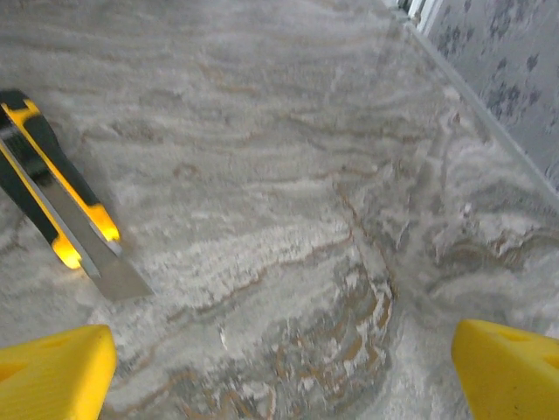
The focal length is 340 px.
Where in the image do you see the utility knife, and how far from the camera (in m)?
[61,206], 0.179 m

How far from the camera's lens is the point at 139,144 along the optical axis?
22.5cm

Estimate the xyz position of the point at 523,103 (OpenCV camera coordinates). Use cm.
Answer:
(23.2, -10.2, 32.2)

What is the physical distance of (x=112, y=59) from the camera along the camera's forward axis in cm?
27.9

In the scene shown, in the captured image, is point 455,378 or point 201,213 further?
point 201,213

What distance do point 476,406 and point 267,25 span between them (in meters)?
0.345

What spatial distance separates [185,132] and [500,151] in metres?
0.229

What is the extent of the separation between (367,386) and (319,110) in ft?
0.624

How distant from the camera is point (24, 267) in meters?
0.169

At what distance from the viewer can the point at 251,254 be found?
0.602 ft

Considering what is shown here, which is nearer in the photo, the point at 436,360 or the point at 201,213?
the point at 436,360

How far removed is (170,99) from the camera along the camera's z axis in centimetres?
25.5

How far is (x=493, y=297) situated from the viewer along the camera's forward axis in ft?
0.591

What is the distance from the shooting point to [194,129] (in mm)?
237

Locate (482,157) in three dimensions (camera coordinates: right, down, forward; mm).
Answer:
(147, -39, 246)

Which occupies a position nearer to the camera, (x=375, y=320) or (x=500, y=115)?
(x=375, y=320)

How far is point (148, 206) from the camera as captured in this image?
197 millimetres

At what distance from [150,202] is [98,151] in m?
0.057
